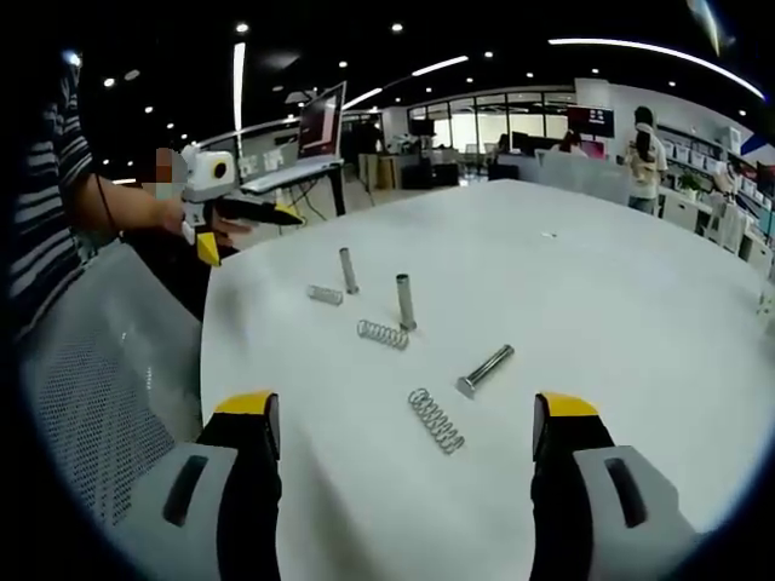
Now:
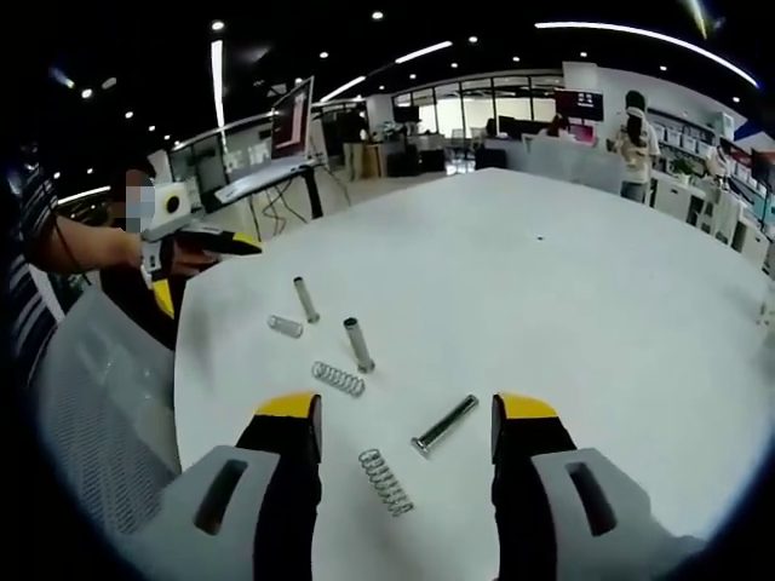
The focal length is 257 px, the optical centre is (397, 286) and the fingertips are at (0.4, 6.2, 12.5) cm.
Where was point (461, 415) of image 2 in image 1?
[501, 359]
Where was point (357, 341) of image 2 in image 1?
[404, 299]
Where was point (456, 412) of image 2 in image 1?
[497, 356]
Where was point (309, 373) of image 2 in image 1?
[354, 331]
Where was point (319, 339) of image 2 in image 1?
[359, 306]
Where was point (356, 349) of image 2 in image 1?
[402, 306]
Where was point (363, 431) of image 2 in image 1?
[410, 375]
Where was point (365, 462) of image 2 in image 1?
[414, 401]
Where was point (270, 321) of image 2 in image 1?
[309, 291]
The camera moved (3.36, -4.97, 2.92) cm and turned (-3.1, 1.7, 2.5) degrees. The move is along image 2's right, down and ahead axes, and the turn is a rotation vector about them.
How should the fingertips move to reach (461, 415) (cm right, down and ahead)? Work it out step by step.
Match in image 1: (501, 359)
Lens distortion: too large to triangulate
Depth: about 16.9 cm
Right of the camera: about 4.8 cm
Down from the camera: about 9.6 cm
From the fingertips = (right, down, depth) - fingertips = (4.8, 9.6, 16.9) - (0.4, 6.2, 12.5) = (4.4, 3.4, 4.4) cm
Is that point where the fingertips would close? no
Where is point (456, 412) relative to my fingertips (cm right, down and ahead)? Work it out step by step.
Match in image 1: (497, 356)
Lens distortion: too large to triangulate
Depth: about 17.0 cm
Right of the camera: about 4.4 cm
Down from the camera: about 9.4 cm
From the fingertips = (right, down, depth) - fingertips = (4.4, 9.4, 17.0) - (0.4, 6.2, 12.5) = (4.0, 3.2, 4.5) cm
Is that point where the fingertips would close? no
